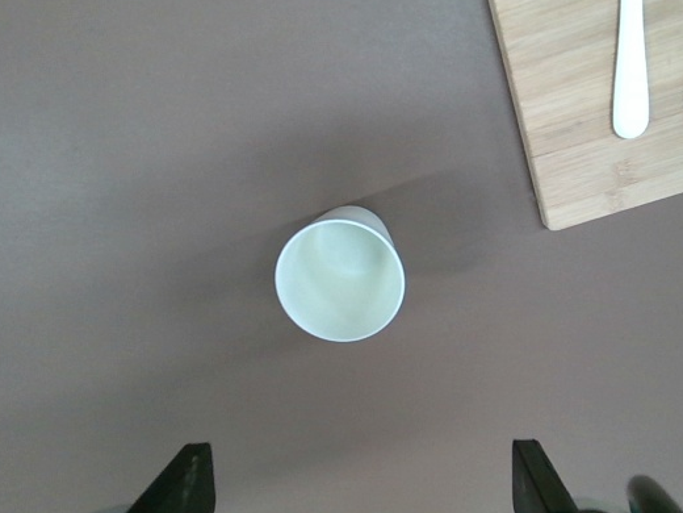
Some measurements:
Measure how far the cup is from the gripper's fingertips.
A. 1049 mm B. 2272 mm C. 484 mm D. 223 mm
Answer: D
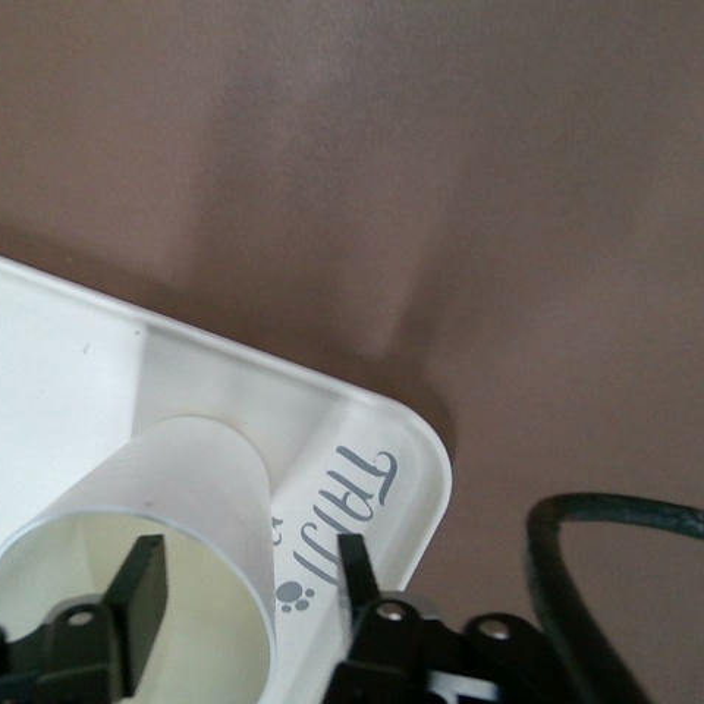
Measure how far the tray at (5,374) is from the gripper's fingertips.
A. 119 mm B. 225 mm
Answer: A
